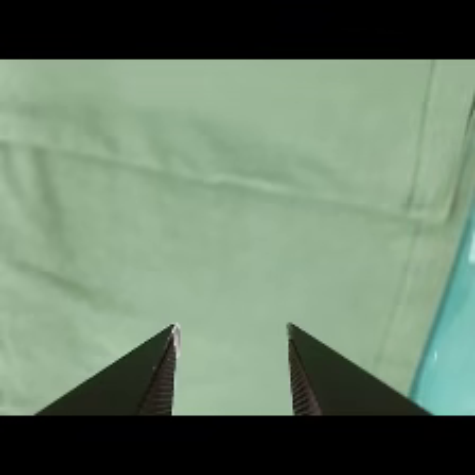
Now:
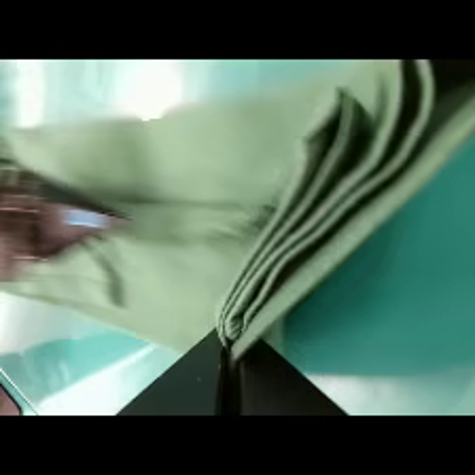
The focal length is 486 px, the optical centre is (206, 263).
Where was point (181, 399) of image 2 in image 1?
on the gripper
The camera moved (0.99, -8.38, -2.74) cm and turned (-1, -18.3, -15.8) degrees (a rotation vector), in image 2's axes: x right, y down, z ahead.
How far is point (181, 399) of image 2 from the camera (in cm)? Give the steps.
In image 1: it moves with the camera, so can't triangulate
Depth ~ 11.1 cm
